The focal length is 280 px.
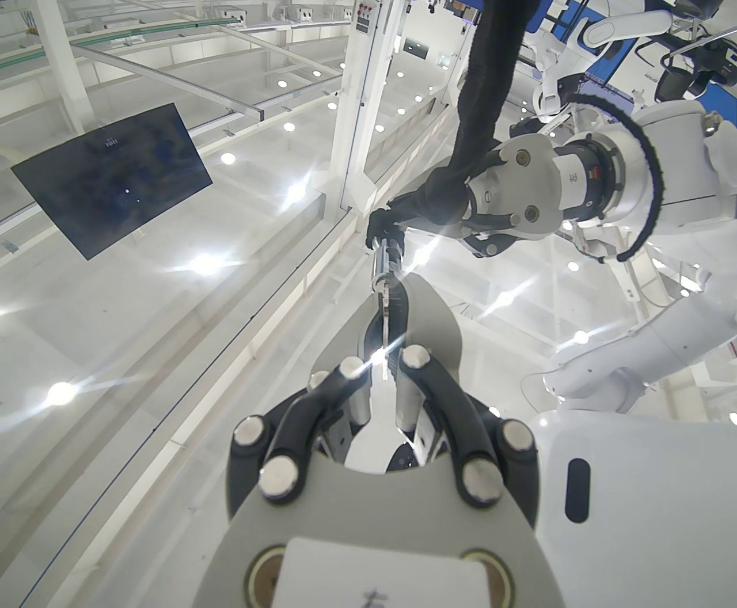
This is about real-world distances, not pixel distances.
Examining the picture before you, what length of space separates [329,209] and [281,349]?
2.231 metres

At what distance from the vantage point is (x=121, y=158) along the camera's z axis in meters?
2.194

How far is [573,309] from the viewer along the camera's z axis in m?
4.128

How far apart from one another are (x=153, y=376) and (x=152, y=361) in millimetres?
132

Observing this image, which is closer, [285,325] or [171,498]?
[171,498]

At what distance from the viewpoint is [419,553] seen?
47 millimetres

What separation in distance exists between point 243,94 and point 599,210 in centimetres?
533.6

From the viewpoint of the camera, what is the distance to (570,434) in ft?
1.148

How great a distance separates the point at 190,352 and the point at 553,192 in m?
3.124

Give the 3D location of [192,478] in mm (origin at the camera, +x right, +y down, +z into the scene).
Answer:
(-1481, 1488, 2091)

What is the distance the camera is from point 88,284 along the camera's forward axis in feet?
7.545

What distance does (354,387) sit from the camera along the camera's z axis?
0.272 ft

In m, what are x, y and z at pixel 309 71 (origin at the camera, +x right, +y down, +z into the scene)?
(-1.218, -4.046, 4.821)

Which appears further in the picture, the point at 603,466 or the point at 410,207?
the point at 603,466

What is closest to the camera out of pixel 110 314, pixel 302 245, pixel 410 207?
pixel 410 207

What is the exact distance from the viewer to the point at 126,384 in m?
2.187

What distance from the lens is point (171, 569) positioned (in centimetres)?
175.0

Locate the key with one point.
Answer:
[384,339]
